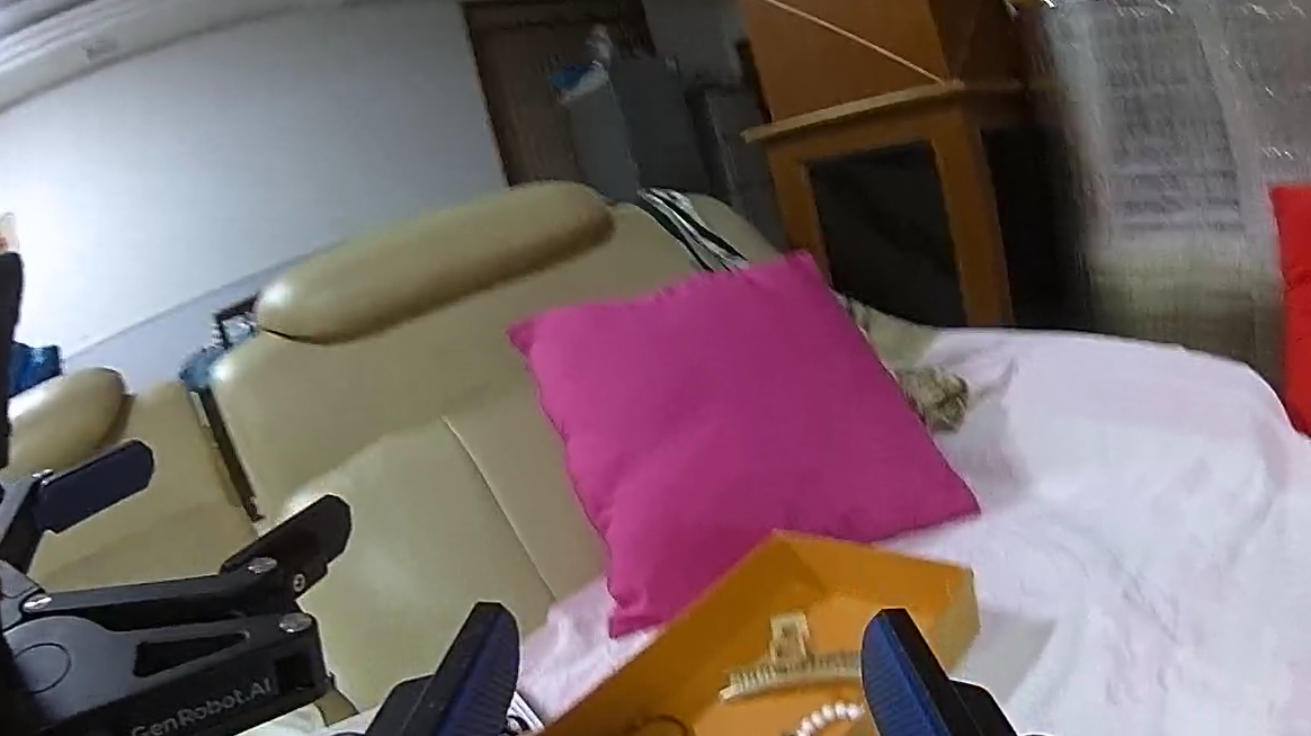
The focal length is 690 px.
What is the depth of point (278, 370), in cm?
73.0
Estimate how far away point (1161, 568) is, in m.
0.472
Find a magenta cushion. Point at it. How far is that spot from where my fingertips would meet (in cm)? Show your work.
Where the fingertips would meet: at (688, 625), depth ≈ 12.9 cm
Magenta cushion: at (724, 410), depth ≈ 65.2 cm
Ahead = object depth - fingertip depth = 65.2 - 12.9 = 52.3 cm
Right of the fingertips ≈ 3.8 cm
Down from the fingertips ≈ -6.0 cm
Straight-line distance = sqrt(ahead^2 + right^2 + down^2) = sqrt(52.3^2 + 3.8^2 + (-6.0)^2) = 52.8 cm
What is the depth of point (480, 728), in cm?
10.6
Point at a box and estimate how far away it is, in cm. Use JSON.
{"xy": [837, 583], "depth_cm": 57.7}
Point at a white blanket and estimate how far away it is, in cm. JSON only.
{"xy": [1206, 588], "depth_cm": 42.5}
